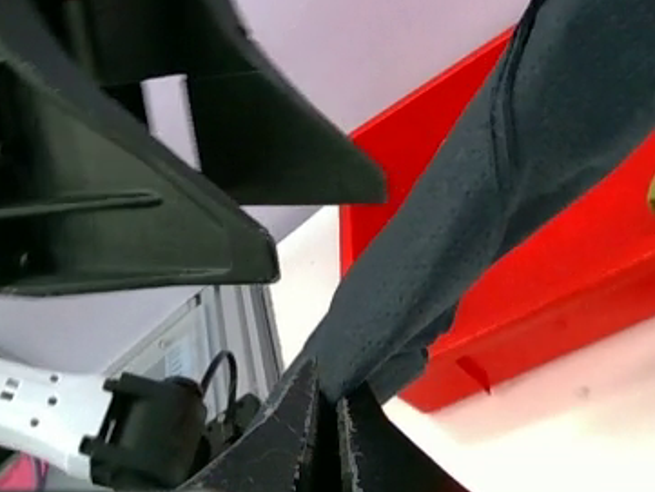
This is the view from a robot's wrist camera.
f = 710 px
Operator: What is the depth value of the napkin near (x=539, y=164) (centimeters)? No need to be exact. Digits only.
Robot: 10
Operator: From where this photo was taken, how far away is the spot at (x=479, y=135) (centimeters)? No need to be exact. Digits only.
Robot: 10
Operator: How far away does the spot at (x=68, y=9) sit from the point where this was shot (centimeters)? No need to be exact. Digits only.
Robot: 24
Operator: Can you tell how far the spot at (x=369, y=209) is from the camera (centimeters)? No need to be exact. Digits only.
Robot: 61
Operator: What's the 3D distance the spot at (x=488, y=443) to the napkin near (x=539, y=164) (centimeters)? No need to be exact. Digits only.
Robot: 39
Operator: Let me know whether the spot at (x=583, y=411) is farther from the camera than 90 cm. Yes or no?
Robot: No
